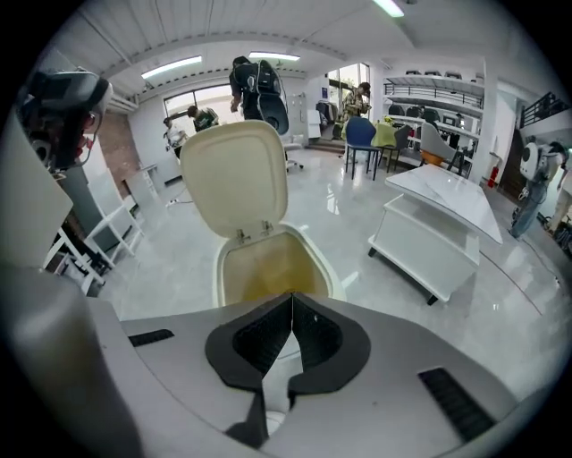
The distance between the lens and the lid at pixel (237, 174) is 0.24 m.
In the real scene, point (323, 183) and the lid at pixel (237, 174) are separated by 1.53 m, point to point.
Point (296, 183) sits 1.68 m from the camera.
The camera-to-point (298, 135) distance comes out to 2.09 m.
